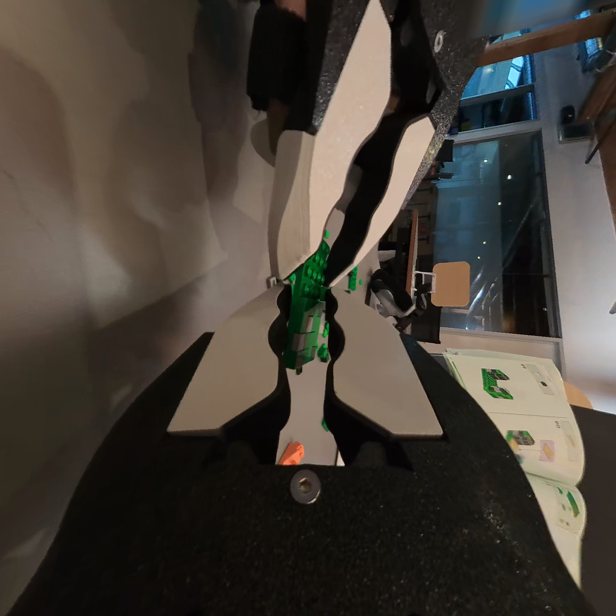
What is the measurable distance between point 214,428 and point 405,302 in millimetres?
515

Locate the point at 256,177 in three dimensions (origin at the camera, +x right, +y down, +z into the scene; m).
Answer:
(-0.035, -0.088, 0.175)

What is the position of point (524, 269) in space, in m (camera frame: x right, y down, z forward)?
(3.179, -0.558, 3.796)

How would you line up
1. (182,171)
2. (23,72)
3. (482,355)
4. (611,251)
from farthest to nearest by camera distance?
1. (611,251)
2. (482,355)
3. (182,171)
4. (23,72)

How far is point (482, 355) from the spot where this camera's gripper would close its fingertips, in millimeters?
460

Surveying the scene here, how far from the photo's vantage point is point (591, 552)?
35.4 cm

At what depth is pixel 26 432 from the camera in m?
0.080

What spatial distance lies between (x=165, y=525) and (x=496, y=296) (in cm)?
470.8

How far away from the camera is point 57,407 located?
0.087m

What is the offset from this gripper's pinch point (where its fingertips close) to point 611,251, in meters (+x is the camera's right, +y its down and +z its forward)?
(3.919, -0.723, 3.199)

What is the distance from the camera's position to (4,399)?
76 mm

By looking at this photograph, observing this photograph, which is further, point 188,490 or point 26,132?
point 26,132

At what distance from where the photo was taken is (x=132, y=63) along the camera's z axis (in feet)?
0.328

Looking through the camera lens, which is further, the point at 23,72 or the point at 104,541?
the point at 23,72

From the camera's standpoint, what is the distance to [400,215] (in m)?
4.780

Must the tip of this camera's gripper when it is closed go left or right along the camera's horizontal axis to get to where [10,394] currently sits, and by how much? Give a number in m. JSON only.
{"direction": "left", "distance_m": 0.089}

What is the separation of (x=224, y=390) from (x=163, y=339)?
0.218 ft

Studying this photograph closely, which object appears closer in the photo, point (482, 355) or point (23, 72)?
point (23, 72)

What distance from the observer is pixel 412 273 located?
1.867 metres

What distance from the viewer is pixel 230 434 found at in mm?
63

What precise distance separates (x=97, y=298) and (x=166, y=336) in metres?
0.034

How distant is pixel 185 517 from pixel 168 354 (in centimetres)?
9.2

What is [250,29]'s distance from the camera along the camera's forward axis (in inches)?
6.26

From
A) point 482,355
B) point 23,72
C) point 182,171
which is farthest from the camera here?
point 482,355

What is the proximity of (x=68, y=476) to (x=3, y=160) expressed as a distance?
0.103 m

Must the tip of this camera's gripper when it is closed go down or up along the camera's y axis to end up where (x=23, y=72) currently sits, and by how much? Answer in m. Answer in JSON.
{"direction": "up", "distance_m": 0.058}

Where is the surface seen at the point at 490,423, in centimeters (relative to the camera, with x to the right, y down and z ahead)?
(4.6, 2.9, 6.5)
